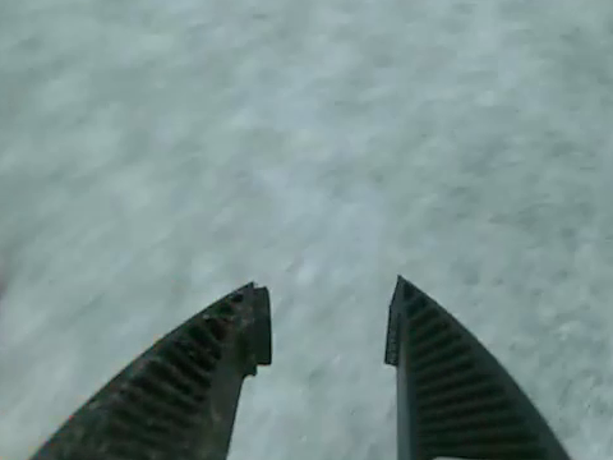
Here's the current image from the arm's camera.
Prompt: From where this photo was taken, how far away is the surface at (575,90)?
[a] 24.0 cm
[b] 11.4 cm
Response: a

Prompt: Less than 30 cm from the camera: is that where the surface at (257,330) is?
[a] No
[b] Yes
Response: b

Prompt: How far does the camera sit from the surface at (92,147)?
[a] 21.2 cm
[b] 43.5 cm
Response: a

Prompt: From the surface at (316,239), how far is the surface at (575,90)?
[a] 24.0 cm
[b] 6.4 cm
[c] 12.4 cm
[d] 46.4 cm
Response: c

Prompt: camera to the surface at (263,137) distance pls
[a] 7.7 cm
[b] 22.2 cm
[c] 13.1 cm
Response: b

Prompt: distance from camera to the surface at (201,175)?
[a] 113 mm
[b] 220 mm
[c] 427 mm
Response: b

